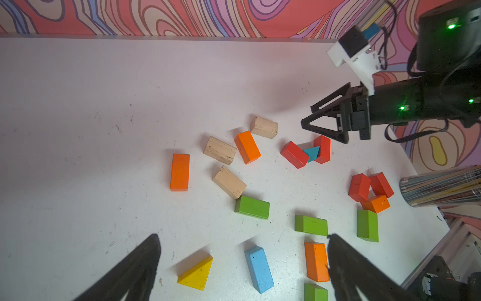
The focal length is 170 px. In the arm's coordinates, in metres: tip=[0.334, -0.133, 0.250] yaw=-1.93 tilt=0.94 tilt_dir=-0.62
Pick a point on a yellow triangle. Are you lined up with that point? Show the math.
Yellow triangle: pixel (194, 277)
Where the gripper would land if it went straight down: (198, 233)
Offset right in the image ≈ -0.003 m
Offset up in the image ≈ -0.055 m
Image right, in the arm's axes = (cos(yaw), sin(yaw)) = (cos(-1.93), sin(-1.93)) = (-0.352, -0.936)
Image up, in the arm's axes = (-sin(yaw), cos(yaw)) = (0.936, -0.352)
Move = offset right * image right + offset up * image up = -0.003 * (-0.352, -0.936) + (-0.055) * (0.936, -0.352) = (-0.050, 0.022) m
Goal = tip + move = (0.334, -0.133) + (-0.050, 0.022) = (0.284, -0.111) m
Length of the move = sqrt((-0.050)^2 + 0.022^2) = 0.055 m
Lined up (within 0.02 m)? 0.055 >= 0.02, so no
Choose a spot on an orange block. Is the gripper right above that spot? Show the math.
Orange block: pixel (181, 159)
Where the gripper would land if it went straight down: (198, 233)
Offset right in the image ≈ -0.044 m
Offset up in the image ≈ 0.115 m
Image right, in the arm's axes = (cos(yaw), sin(yaw)) = (cos(-1.93), sin(-1.93)) = (-0.352, -0.936)
Image up, in the arm's axes = (-sin(yaw), cos(yaw)) = (0.936, -0.352)
Move = offset right * image right + offset up * image up = -0.044 * (-0.352, -0.936) + 0.115 * (0.936, -0.352) = (0.123, 0.001) m
Goal = tip + move = (0.334, -0.133) + (0.123, 0.001) = (0.457, -0.132) m
Length of the move = sqrt(0.123^2 + 0.001^2) = 0.123 m
Lined up (within 0.02 m)? 0.123 >= 0.02, so no
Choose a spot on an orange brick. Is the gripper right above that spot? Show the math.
Orange brick: pixel (316, 254)
Where the gripper would land if it went straight down: (198, 233)
Offset right in the image ≈ 0.224 m
Offset up in the image ≈ -0.037 m
Image right, in the arm's axes = (cos(yaw), sin(yaw)) = (cos(-1.93), sin(-1.93)) = (-0.352, -0.936)
Image up, in the arm's axes = (-sin(yaw), cos(yaw)) = (0.936, -0.352)
Move = offset right * image right + offset up * image up = 0.224 * (-0.352, -0.936) + (-0.037) * (0.936, -0.352) = (-0.113, -0.197) m
Goal = tip + move = (0.334, -0.133) + (-0.113, -0.197) = (0.221, -0.330) m
Length of the move = sqrt((-0.113)^2 + (-0.197)^2) = 0.227 m
Lined up (within 0.02 m)? 0.227 >= 0.02, so no
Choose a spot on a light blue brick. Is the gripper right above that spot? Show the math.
Light blue brick: pixel (263, 282)
Where the gripper would land if it went straight down: (198, 233)
Offset right in the image ≈ 0.110 m
Offset up in the image ≈ -0.071 m
Image right, in the arm's axes = (cos(yaw), sin(yaw)) = (cos(-1.93), sin(-1.93)) = (-0.352, -0.936)
Image up, in the arm's axes = (-sin(yaw), cos(yaw)) = (0.936, -0.352)
Move = offset right * image right + offset up * image up = 0.110 * (-0.352, -0.936) + (-0.071) * (0.936, -0.352) = (-0.105, -0.078) m
Goal = tip + move = (0.334, -0.133) + (-0.105, -0.078) = (0.229, -0.211) m
Length of the move = sqrt((-0.105)^2 + (-0.078)^2) = 0.131 m
Lined up (within 0.02 m)? 0.131 >= 0.02, so no
